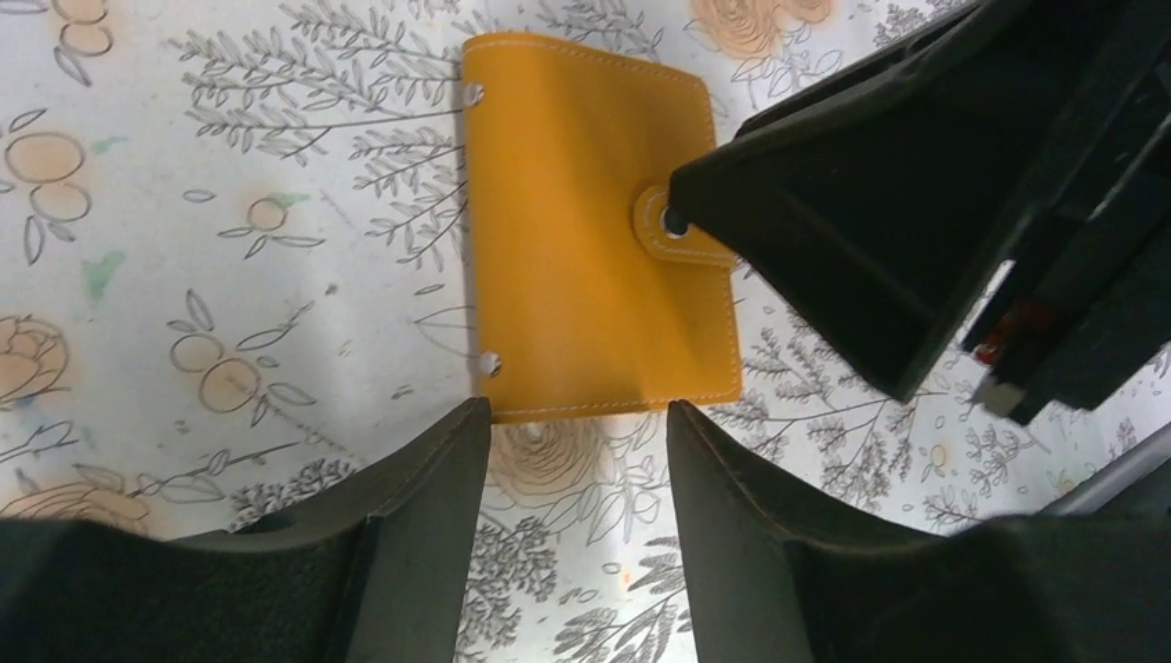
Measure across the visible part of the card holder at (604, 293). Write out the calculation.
True size ~ 10.2 cm
Opposite edges: (589, 49), (613, 412)
Apparent size = sqrt((613 - 589)**2 + (412 - 49)**2) = 364 px
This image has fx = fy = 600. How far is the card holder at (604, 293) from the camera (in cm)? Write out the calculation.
Depth = focal length * true size / apparent size = 600 * 10.2 / 364 = 16.8 cm
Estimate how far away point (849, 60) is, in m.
0.24
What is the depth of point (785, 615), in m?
0.06
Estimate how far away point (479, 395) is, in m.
0.16
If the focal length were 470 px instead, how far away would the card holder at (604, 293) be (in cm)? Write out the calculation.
Depth = focal length * true size / apparent size = 470 * 10.2 / 364 = 13.2 cm
